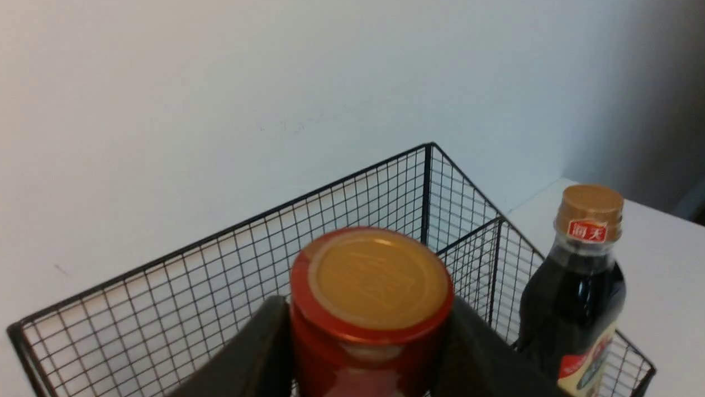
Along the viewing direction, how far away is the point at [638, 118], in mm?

1071

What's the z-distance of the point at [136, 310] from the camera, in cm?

39.8

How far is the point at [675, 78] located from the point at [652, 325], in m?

0.781

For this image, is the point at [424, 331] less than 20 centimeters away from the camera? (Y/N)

Y

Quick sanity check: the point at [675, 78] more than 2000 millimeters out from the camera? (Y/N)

N

